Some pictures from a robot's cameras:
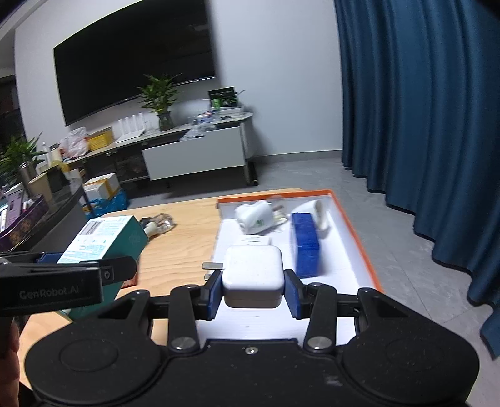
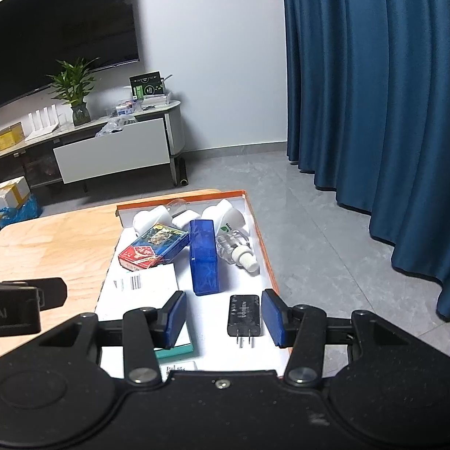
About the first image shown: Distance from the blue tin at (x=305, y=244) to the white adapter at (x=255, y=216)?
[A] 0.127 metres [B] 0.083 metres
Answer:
A
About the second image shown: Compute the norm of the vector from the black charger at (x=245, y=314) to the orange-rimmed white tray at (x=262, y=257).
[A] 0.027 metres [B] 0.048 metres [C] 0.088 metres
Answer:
C
